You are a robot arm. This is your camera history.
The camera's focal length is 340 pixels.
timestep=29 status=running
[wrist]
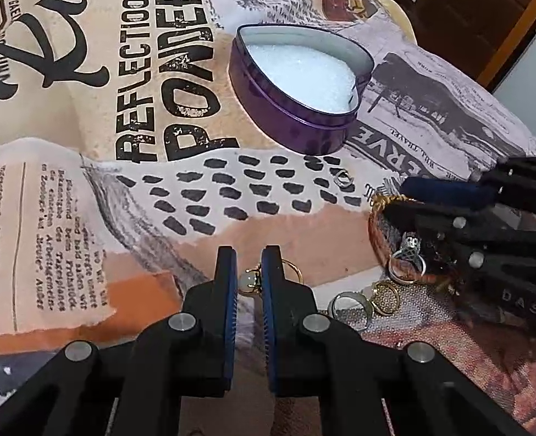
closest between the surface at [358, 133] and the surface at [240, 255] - The surface at [240, 255].
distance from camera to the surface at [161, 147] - 177 mm.
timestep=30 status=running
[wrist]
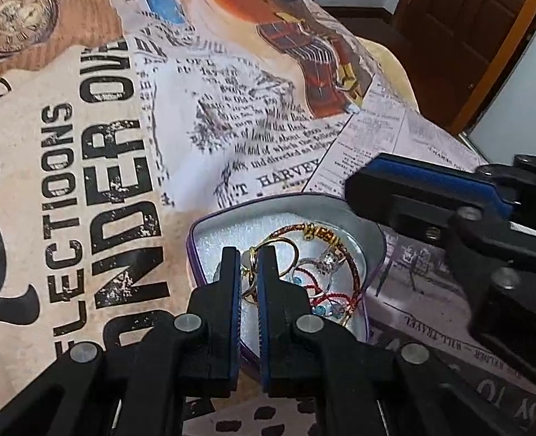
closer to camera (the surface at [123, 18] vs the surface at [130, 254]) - The surface at [130, 254].
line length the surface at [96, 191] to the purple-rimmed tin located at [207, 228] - 76 mm.
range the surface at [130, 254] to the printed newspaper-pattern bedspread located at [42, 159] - 91 mm.
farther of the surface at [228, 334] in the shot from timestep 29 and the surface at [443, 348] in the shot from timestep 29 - The surface at [443, 348] in the shot from timestep 29.
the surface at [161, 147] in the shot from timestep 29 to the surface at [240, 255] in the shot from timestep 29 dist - 77 mm.
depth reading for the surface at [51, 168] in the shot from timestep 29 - 126 mm.
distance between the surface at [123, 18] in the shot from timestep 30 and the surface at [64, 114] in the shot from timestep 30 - 283 mm.
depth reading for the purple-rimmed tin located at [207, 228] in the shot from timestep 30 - 161 mm.
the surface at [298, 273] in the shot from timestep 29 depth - 155 mm.
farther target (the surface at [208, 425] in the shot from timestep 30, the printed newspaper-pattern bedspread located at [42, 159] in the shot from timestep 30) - The printed newspaper-pattern bedspread located at [42, 159] in the shot from timestep 30.
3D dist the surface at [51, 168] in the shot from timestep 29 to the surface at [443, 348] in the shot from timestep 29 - 204 mm.
